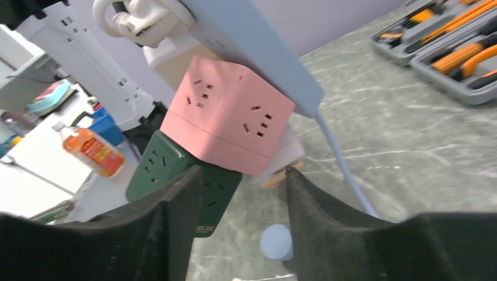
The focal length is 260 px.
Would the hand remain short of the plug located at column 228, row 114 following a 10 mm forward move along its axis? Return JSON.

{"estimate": true}

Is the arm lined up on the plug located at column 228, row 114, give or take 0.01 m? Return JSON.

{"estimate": false}

